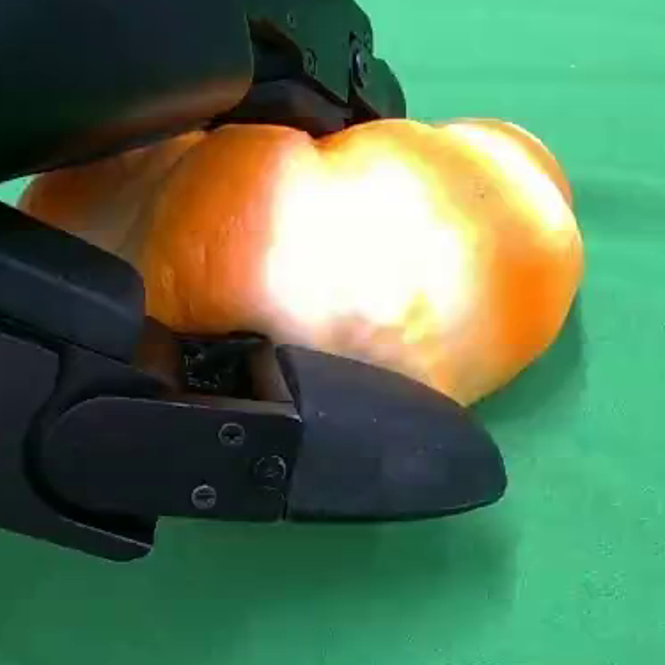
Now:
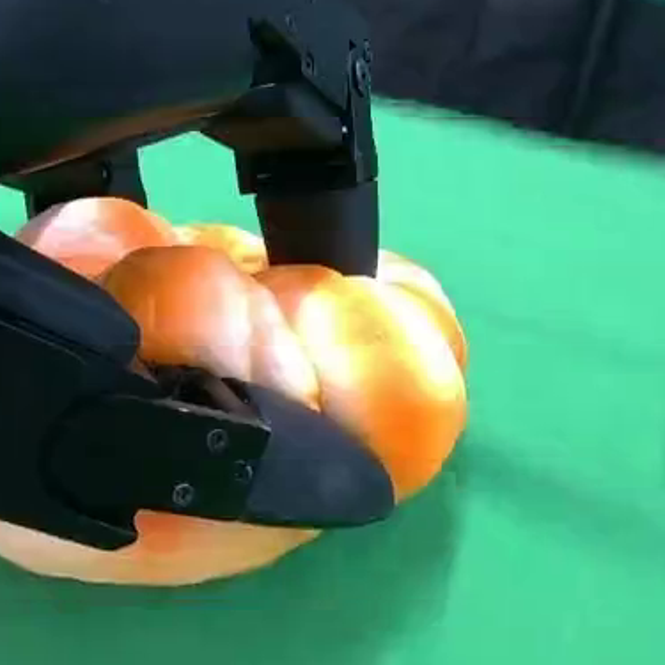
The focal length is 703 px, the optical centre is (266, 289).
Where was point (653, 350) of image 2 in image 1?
out of view
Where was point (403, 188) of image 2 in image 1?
out of view
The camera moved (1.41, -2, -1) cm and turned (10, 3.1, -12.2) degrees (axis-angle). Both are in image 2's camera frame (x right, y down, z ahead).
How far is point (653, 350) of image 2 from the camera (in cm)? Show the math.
Same point in image 1: out of view, so can't triangulate
Depth by eye ≈ 23.5 cm
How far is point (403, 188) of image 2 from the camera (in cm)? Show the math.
Same point in image 1: out of view, so can't triangulate
Depth by eye ≈ 37.1 cm
